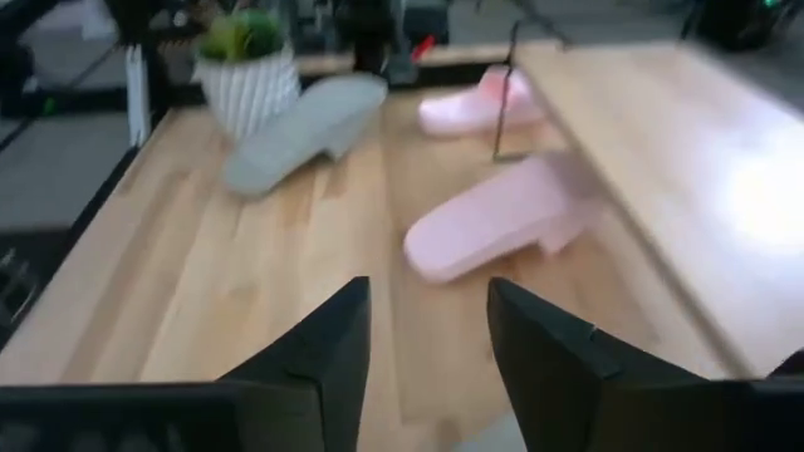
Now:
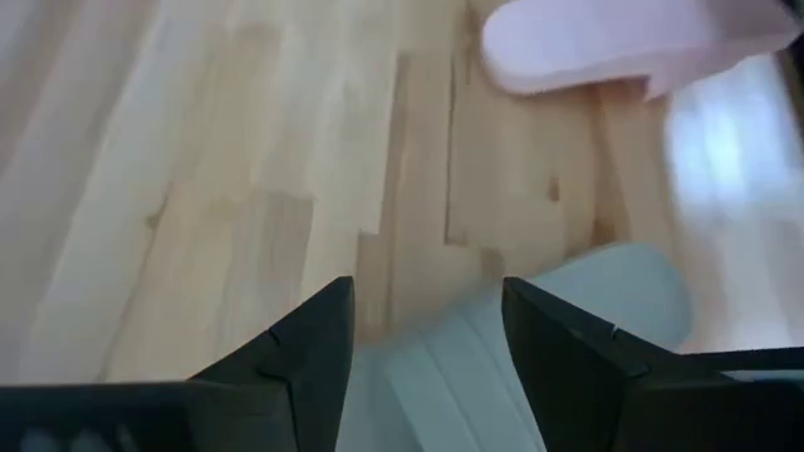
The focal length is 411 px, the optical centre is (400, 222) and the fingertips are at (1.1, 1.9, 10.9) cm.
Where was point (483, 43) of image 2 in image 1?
[405, 253]
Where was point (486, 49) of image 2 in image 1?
[409, 257]
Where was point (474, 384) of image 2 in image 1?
out of view
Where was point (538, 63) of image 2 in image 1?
[446, 256]
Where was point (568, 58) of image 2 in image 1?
[467, 246]
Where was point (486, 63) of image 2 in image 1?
[412, 266]
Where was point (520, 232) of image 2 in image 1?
[467, 396]
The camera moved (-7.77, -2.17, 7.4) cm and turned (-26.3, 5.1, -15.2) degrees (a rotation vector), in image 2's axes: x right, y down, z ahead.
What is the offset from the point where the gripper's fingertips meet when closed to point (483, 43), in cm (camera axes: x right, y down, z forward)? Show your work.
Same point in image 1: (405, 253)
Lens distortion: small
Without the rotation = (405, 253) rotated by (26.3, -5.1, 15.2) degrees = (385, 53)
Shift in x = 385 - 483 = -98 px
Pixels from centre = 385 - 400 = -15 px
Depth = (focal length * move right - pixels from centre * move ahead) / shift = (411 * (-7.77) - (-15) * 7.4) / (-98) = (-3193.47 - (-111)) / (-98) = -3082.47 / (-98) = 31.5 cm
Right of the camera = (x - centre x) * depth / focal length = (483 - 400) * 31.5 / 411 = 6.4 cm
Down from the camera = (y - centre y) * depth / focal length = (43 - 222) * 31.5 / 411 = -13.7 cm
From the fingertips = (right, down, depth) - fingertips = (6.4, -13.7, 31.5) - (1.1, 1.9, 10.9) = (5.3, -15.6, 20.6) cm
Would closing now pinch that exact spot? no
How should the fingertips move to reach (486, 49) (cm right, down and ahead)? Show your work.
Same point in image 1: (409, 257)
Lens distortion: small
Without the rotation = (409, 257) rotated by (26.3, -5.1, 15.2) degrees = (388, 59)
Shift in x = 388 - 486 = -98 px
Pixels from centre = 388 - 400 = -12 px
Depth = (focal length * move right - pixels from centre * move ahead) / shift = (411 * (-7.77) - (-12) * 7.4) / (-98) = (-3193.47 - (-88.8)) / (-98) = -3104.67 / (-98) = 31.7 cm
Right of the camera = (x - centre x) * depth / focal length = (486 - 400) * 31.7 / 411 = 6.6 cm
Down from the camera = (y - centre y) * depth / focal length = (49 - 222) * 31.7 / 411 = -13.3 cm
From the fingertips = (right, down, depth) - fingertips = (6.6, -13.3, 31.7) - (1.1, 1.9, 10.9) = (5.5, -15.2, 20.8) cm
Would closing now pinch that exact spot? no
